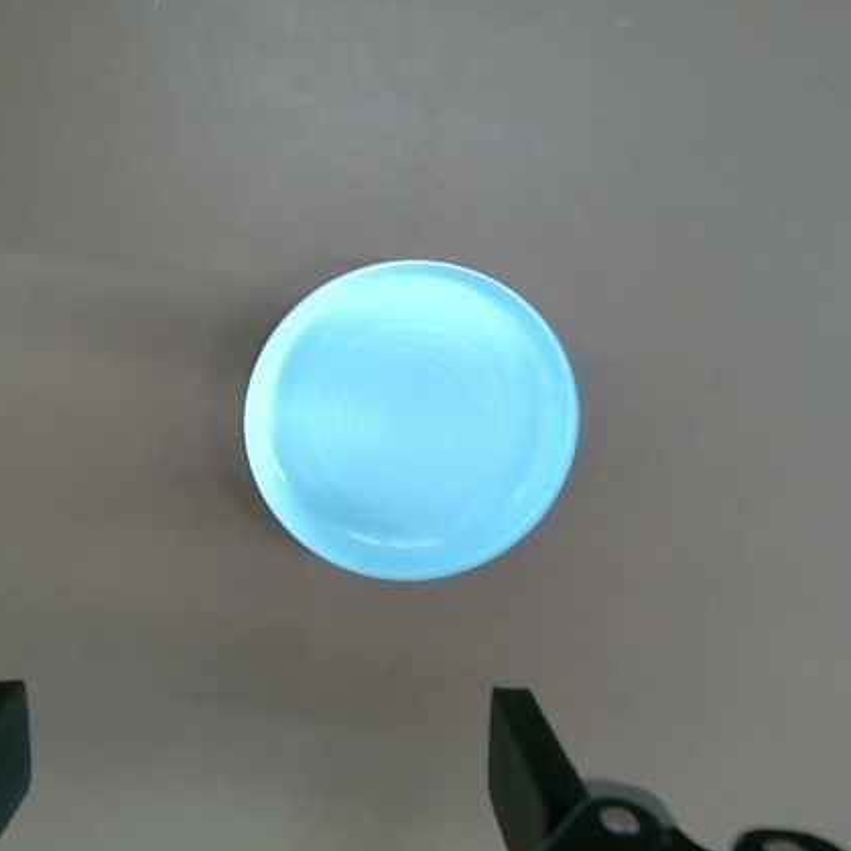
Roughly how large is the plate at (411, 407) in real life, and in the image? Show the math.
Actual span: about 18.6 cm
Edge pixels: (244, 420), (577, 420)
Apparent span = 577 - 244 = 333 px
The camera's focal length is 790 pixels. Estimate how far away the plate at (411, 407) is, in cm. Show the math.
Distance from the camera = focal length * actual span / apparent span = 790 * 18.6 / 333 = 44.1 cm
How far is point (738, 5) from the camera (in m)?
0.395
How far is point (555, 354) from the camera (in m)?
0.432
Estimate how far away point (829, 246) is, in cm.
42.5
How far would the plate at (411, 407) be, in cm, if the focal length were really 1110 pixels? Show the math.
Distance from the camera = focal length * actual span / apparent span = 1110 * 18.6 / 333 = 62.0 cm
